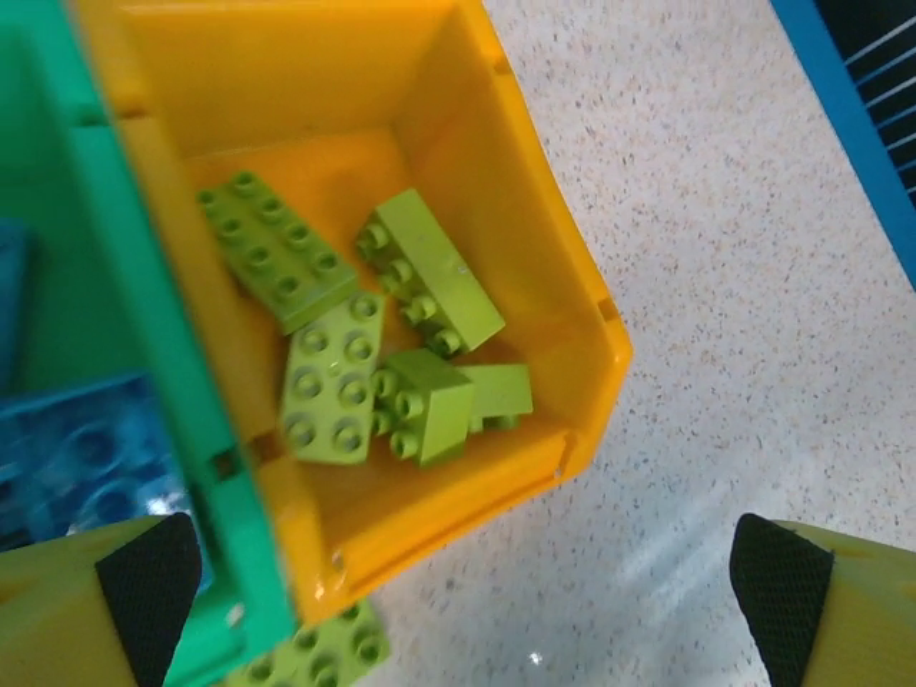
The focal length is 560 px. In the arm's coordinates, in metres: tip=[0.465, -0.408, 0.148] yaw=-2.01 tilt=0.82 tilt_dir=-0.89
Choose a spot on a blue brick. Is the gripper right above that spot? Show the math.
Blue brick: pixel (88, 457)
Where the gripper would land: (343, 517)
Error right in the image ≈ -0.068 m
Error up in the image ≈ 0.016 m
Image right, in the arm's axes = (cos(yaw), sin(yaw)) = (cos(-2.01), sin(-2.01)) = (-0.425, -0.905)
Image up, in the arm's axes = (-sin(yaw), cos(yaw)) = (0.905, -0.425)
Move = error right × image right + error up × image up = -0.068 × (-0.425, -0.905) + 0.016 × (0.905, -0.425) = (0.043, 0.055) m
New position = tip + move = (0.465, -0.408) + (0.043, 0.055) = (0.508, -0.353) m
Distance to move = √(0.043² + 0.055²) = 0.070 m
Lined up (within 0.02 m)? 0.070 ≥ 0.02, so no
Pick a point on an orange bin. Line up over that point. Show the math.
Orange bin: pixel (351, 100)
Where the gripper would land: (343, 517)
Error right in the image ≈ -0.005 m
Error up in the image ≈ 0.154 m
Image right, in the arm's axes = (cos(yaw), sin(yaw)) = (cos(-2.01), sin(-2.01)) = (-0.425, -0.905)
Image up, in the arm's axes = (-sin(yaw), cos(yaw)) = (0.905, -0.425)
Move = error right × image right + error up × image up = -0.005 × (-0.425, -0.905) + 0.154 × (0.905, -0.425) = (0.141, -0.061) m
New position = tip + move = (0.465, -0.408) + (0.141, -0.061) = (0.606, -0.469) m
Distance to move = √(0.141² + (-0.061)²) = 0.154 m
Lined up before moving (within 0.02 m)? 0.154 ≥ 0.02, so no
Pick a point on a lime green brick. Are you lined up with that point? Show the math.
Lime green brick: pixel (325, 407)
Where the gripper would land: (343, 517)
Error right in the image ≈ -0.006 m
Error up in the image ≈ 0.036 m
Image right, in the arm's axes = (cos(yaw), sin(yaw)) = (cos(-2.01), sin(-2.01)) = (-0.425, -0.905)
Image up, in the arm's axes = (-sin(yaw), cos(yaw)) = (0.905, -0.425)
Move = error right × image right + error up × image up = -0.006 × (-0.425, -0.905) + 0.036 × (0.905, -0.425) = (0.035, -0.010) m
New position = tip + move = (0.465, -0.408) + (0.035, -0.010) = (0.500, -0.418) m
Distance to move = √(0.035² + (-0.010)²) = 0.036 m
Lined up (within 0.02 m)? 0.036 ≥ 0.02, so no
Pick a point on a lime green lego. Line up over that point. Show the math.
Lime green lego: pixel (275, 254)
Where the gripper would land: (343, 517)
Error right in the image ≈ -0.027 m
Error up in the image ≈ 0.087 m
Image right, in the arm's axes = (cos(yaw), sin(yaw)) = (cos(-2.01), sin(-2.01)) = (-0.425, -0.905)
Image up, in the arm's axes = (-sin(yaw), cos(yaw)) = (0.905, -0.425)
Move = error right × image right + error up × image up = -0.027 × (-0.425, -0.905) + 0.087 × (0.905, -0.425) = (0.090, -0.013) m
New position = tip + move = (0.465, -0.408) + (0.090, -0.013) = (0.555, -0.421) m
Distance to move = √(0.090² + (-0.013)²) = 0.091 m
Lined up before moving (within 0.02 m)? 0.091 ≥ 0.02, so no
